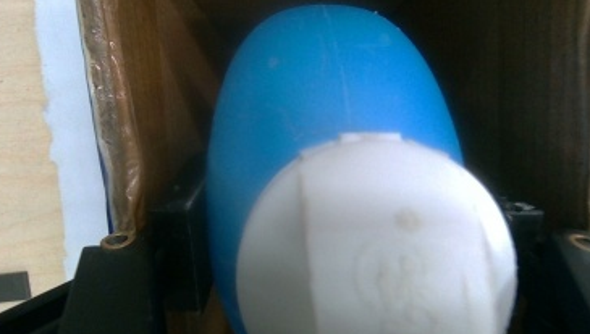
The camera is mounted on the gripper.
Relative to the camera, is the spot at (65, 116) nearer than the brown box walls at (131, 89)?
No
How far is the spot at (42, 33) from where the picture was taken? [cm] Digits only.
23.0
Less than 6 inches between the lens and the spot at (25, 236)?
No
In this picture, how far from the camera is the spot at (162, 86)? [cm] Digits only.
8.1
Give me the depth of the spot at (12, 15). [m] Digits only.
0.237
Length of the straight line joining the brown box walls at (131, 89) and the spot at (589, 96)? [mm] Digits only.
95
